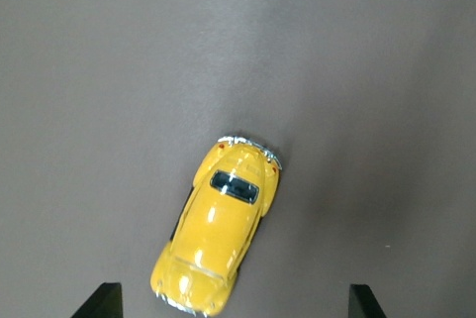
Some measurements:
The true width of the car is 4.1 centimeters.
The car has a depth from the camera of 20.3 centimeters.
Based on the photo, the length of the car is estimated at 10.4 centimeters.
